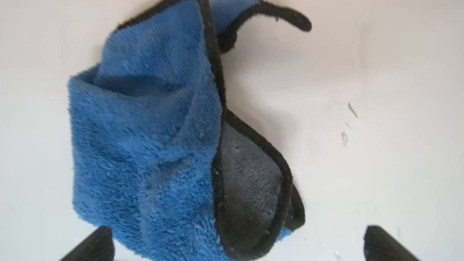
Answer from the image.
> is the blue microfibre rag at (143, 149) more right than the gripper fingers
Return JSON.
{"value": false}
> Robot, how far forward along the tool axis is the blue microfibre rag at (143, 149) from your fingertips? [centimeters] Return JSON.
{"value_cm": 6.6}
